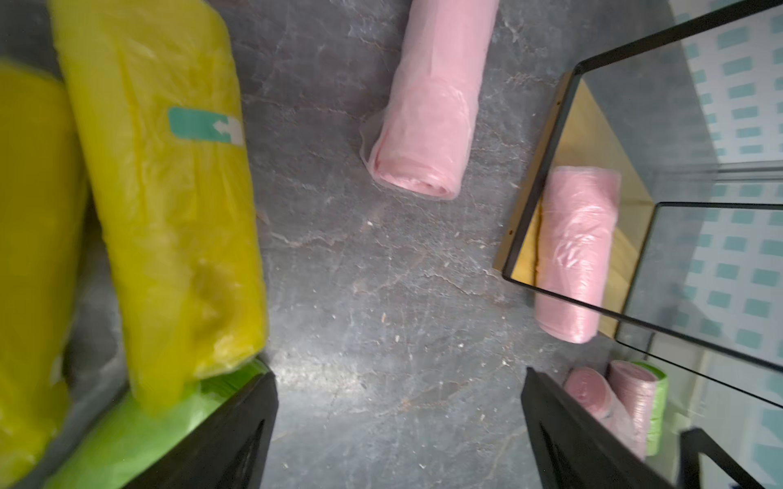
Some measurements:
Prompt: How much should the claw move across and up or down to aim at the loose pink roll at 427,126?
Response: 1.8cm to the right, 7.1cm up

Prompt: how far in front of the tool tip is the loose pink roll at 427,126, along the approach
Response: 9.5cm

